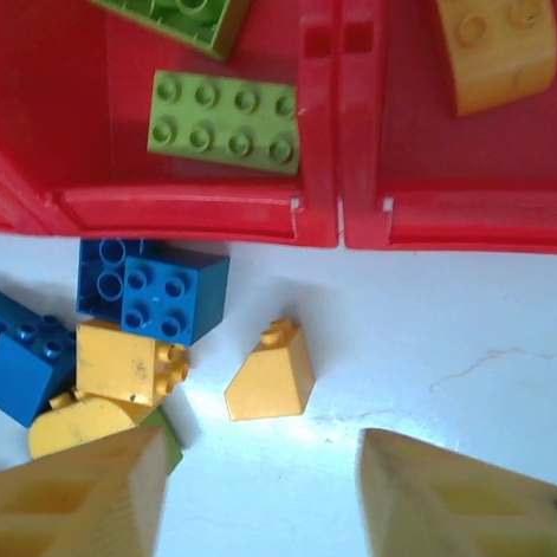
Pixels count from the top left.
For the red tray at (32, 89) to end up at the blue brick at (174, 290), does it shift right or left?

Right.

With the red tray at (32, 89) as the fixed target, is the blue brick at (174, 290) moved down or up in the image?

Up.

